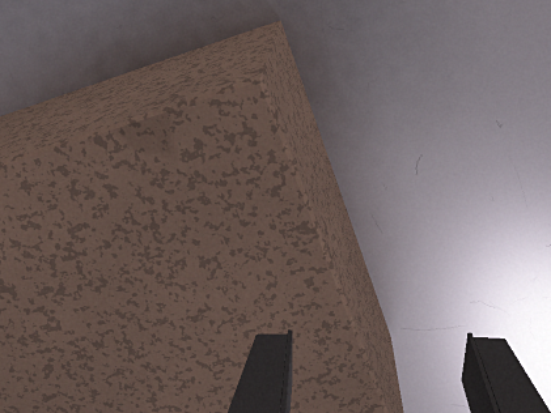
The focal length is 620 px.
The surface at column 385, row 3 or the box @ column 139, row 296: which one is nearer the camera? The box @ column 139, row 296, by the look of it.
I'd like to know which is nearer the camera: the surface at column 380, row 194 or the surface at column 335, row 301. That's the surface at column 335, row 301.
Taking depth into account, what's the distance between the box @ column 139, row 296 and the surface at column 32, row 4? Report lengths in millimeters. It comes to 91 mm.
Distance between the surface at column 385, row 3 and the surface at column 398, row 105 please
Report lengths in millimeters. About 29 mm apart.
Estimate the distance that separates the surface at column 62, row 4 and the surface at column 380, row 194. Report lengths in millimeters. Looks like 105 mm.
